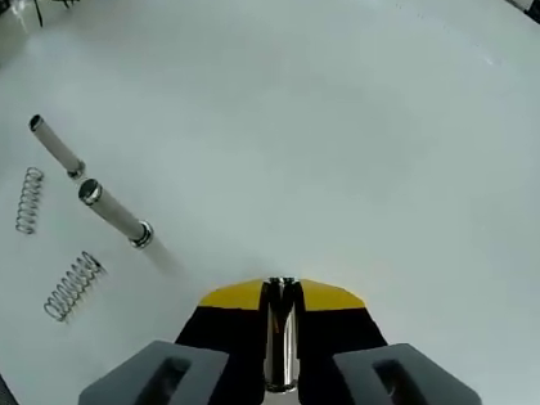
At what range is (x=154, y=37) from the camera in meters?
0.243

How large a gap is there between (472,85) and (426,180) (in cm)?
16.1

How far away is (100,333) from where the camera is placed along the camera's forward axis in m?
0.124

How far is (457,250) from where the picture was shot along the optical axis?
144 millimetres

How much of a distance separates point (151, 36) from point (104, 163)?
0.175 metres

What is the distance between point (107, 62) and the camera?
0.746 feet

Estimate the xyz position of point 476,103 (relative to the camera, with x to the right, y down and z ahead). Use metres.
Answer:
(0.207, -0.090, 0.202)

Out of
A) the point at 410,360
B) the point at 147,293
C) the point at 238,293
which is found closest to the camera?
the point at 410,360

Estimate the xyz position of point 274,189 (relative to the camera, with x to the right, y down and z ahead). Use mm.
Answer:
(3, -8, 164)

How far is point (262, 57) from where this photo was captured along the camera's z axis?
0.722 ft

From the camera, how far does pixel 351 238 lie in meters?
0.150

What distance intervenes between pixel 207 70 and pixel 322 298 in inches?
8.06

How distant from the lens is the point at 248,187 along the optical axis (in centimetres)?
16.5

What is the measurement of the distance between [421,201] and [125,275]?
18.8cm

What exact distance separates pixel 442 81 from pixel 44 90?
43.9cm

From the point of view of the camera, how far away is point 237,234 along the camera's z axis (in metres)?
0.152

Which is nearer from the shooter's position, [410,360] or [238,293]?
[410,360]

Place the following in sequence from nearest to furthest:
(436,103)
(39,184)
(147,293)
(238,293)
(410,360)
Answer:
1. (410,360)
2. (238,293)
3. (147,293)
4. (39,184)
5. (436,103)

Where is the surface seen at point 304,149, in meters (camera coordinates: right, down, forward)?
(0.023, -0.035, 0.177)

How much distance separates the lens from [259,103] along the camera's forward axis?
0.194m

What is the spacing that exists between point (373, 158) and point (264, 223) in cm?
8.5

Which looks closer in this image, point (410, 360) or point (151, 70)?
point (410, 360)

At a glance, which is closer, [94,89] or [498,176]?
[498,176]
